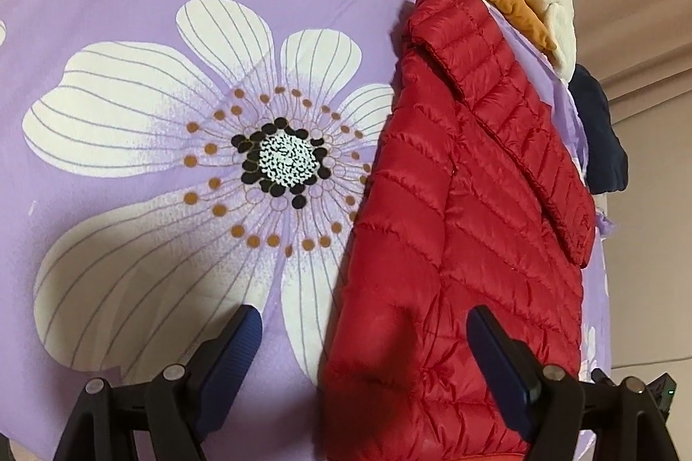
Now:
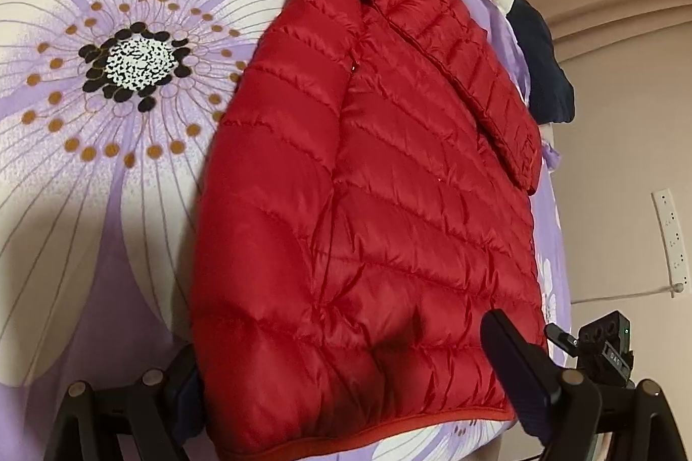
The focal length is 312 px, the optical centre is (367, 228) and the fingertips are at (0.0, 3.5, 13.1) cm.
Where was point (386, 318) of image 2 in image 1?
[468, 381]
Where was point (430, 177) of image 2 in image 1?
[507, 267]
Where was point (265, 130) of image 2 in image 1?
[394, 237]
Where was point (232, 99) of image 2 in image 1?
[363, 201]
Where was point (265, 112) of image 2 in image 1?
[394, 220]
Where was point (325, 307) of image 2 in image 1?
[427, 371]
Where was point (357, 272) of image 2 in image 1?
[453, 346]
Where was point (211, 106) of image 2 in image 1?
[347, 206]
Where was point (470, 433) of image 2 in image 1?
out of view
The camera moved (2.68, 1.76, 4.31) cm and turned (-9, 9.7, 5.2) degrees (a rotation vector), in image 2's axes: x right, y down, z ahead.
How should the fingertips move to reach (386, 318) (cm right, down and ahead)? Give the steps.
In image 1: (468, 381)
Lens distortion: too large to triangulate
Estimated depth ~ 12.6 cm
Right of the camera ~ 0.8 cm
Down from the camera ~ 3.8 cm
From the fingertips = (right, down, depth) - fingertips = (0.8, 3.8, 12.6) - (0.0, 3.5, 13.1) = (0.8, 0.3, -0.5) cm
Between the fingers? yes
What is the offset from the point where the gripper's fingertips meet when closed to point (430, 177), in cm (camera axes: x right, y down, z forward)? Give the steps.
In image 1: (507, 267)
Lens distortion: too large to triangulate
Estimated depth ~ 18.1 cm
Right of the camera = (x - centre x) * depth / focal length = (430 - 367) * 18.1 / 312 = 3.7 cm
Down from the camera = (y - centre y) * depth / focal length = (177 - 228) * 18.1 / 312 = -3.0 cm
From the fingertips = (right, down, depth) - fingertips = (3.7, -3.0, 18.1) - (0.0, 3.5, 13.1) = (3.7, -6.5, 5.0) cm
Between the fingers? no
